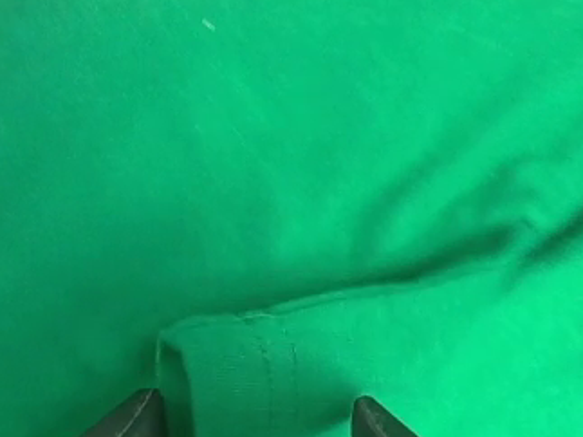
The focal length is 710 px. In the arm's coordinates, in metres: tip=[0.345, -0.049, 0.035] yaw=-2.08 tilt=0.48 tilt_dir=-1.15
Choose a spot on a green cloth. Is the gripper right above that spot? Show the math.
Green cloth: at (484, 158)
Going straight down, the gripper lands at: (248, 398)
Gap right in the picture ≈ 0.058 m
Gap up in the picture ≈ 0.045 m
Picture right, in the arm's axes = (cos(yaw), sin(yaw)) = (cos(-2.08), sin(-2.08)) = (-0.487, -0.873)
Picture up, in the arm's axes = (-sin(yaw), cos(yaw)) = (0.873, -0.487)
Move = gap right × picture right + gap up × picture up = 0.058 × (-0.487, -0.873) + 0.045 × (0.873, -0.487) = (0.011, -0.073) m
New position = tip + move = (0.345, -0.049) + (0.011, -0.073) = (0.356, -0.122) m
Distance to move = √(0.011² + (-0.073)²) = 0.074 m
Lined up (within 0.02 m)? 0.074 ≥ 0.02, so no
